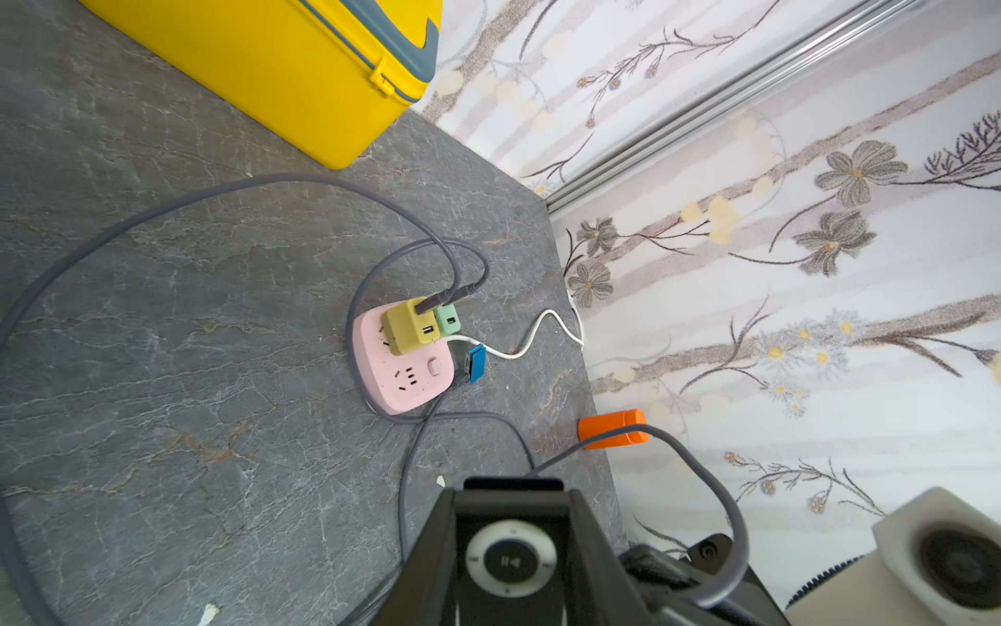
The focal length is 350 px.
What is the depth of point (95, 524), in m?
0.184
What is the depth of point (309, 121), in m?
0.318
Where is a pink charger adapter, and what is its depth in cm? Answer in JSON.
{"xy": [404, 381], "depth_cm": 33.1}
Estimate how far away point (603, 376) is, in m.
0.793
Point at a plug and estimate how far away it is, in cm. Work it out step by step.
Pixel: (412, 329)
Edge pixels: (385, 335), (434, 315)
Apparent size = √((434 - 385)² + (335 - 315)²) = 53 px
Real size ≈ 4.9 cm
Distance from the camera = focal length · real size / apparent size = 350 · 4.9 / 53 = 32.4 cm
